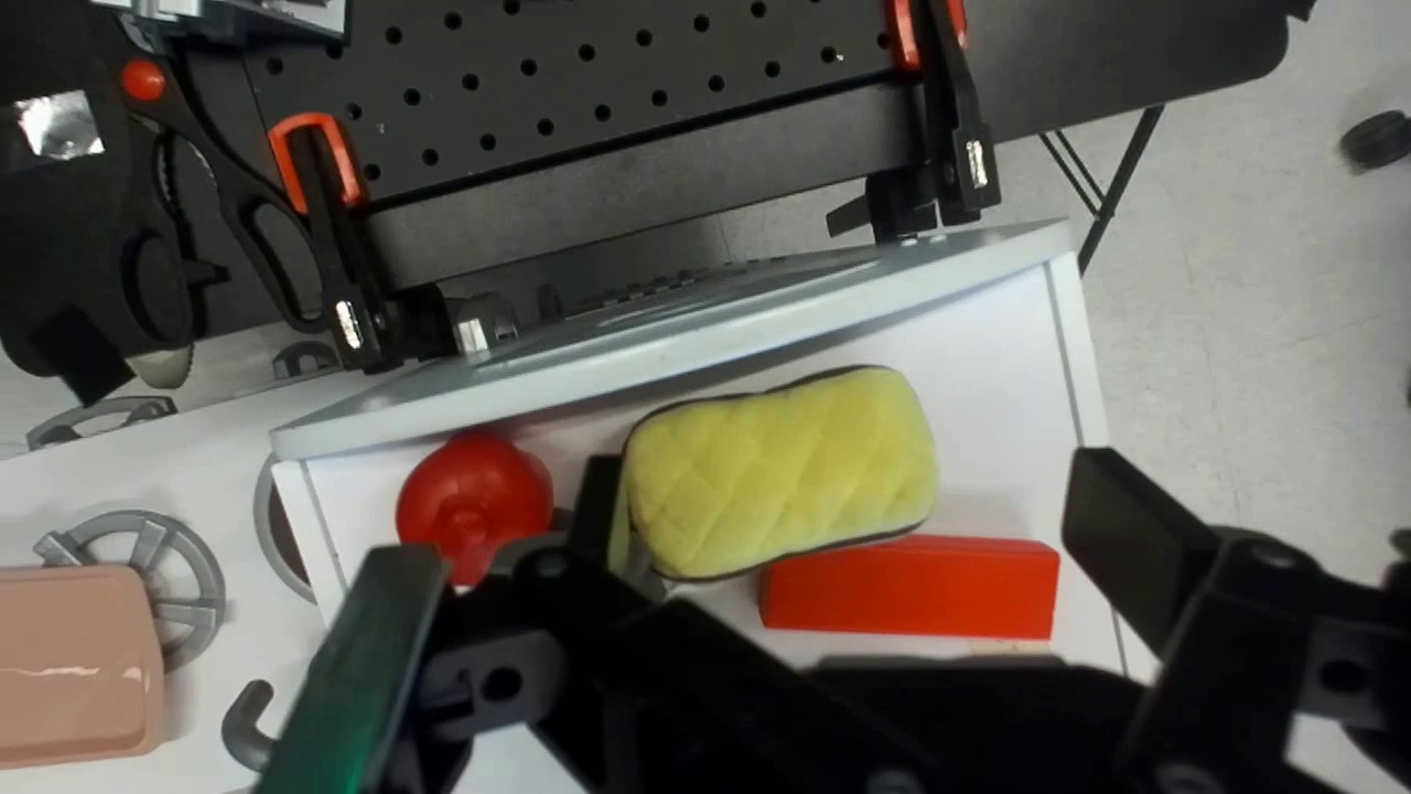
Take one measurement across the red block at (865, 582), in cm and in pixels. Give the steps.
Physical size: about 9.3 cm
Edge pixels: (758, 579), (1056, 590)
Apparent size = sqrt((1056 - 758)^2 + (590 - 579)^2) = 298 px
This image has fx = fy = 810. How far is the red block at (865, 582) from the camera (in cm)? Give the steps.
Distance = focal length * physical size / apparent size = 810 * 9.3 / 298 = 25.3 cm
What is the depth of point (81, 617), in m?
0.589
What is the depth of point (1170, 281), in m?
1.133
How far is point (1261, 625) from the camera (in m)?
0.094
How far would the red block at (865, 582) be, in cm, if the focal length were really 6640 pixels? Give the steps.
Distance = focal length * physical size / apparent size = 6640 * 9.3 / 298 = 207.2 cm
